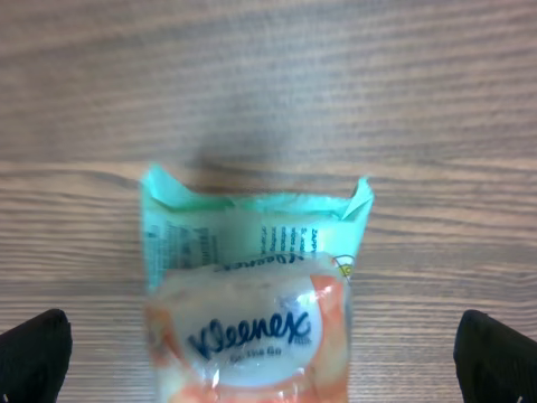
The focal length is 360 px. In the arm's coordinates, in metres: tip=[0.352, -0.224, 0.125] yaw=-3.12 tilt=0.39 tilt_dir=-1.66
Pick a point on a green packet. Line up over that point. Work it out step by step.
Green packet: at (205, 230)
Spot straight below the gripper: (254, 331)
Offset right in the picture ≈ -0.014 m
Offset up in the picture ≈ 0.024 m
Picture right, in the arm's axes = (cos(yaw), sin(yaw)) = (cos(-3.12), sin(-3.12)) = (-1.000, -0.022)
Picture up, in the arm's axes = (-sin(yaw), cos(yaw)) = (0.022, -1.000)
Move = offset right * picture right + offset up * picture up = -0.014 * (-1.000, -0.022) + 0.024 * (0.022, -1.000) = (0.015, -0.024) m
New position = tip + move = (0.352, -0.224) + (0.015, -0.024) = (0.367, -0.248) m
Length of the move = sqrt(0.015^2 + (-0.024)^2) = 0.028 m
Lined up already (within 0.02 m)? 0.028 >= 0.02, so no
